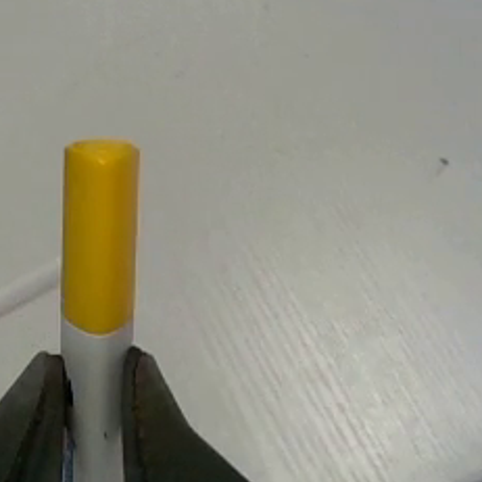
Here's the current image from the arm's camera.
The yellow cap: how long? 0.033 m
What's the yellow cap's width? 0.012 m
